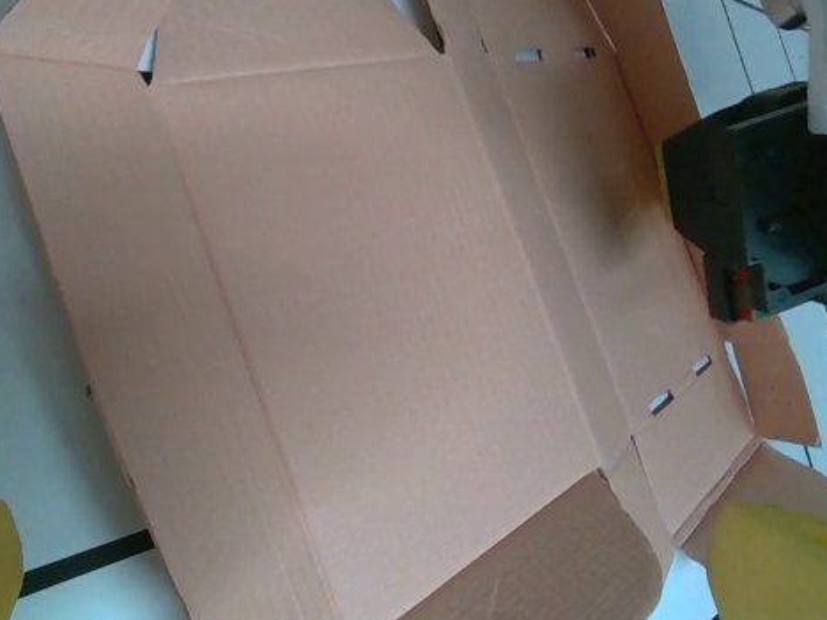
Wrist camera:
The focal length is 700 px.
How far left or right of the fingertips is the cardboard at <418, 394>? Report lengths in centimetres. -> 1.6 to the right
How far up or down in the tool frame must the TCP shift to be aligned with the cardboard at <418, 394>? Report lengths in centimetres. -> 4.2 down
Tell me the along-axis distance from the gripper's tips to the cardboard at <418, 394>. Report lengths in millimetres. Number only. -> 91
